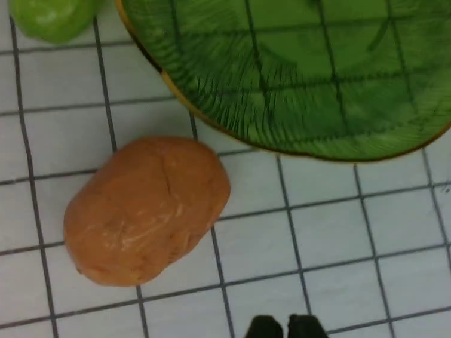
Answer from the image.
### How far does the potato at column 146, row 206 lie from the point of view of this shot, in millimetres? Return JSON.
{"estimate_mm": 254}

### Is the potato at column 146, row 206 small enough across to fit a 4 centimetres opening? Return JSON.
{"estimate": false}

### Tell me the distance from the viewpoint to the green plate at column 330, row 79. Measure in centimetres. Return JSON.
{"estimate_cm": 34.5}

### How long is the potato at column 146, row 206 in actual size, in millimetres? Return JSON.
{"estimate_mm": 88}

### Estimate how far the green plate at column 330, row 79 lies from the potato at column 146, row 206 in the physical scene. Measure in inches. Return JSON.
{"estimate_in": 6.2}

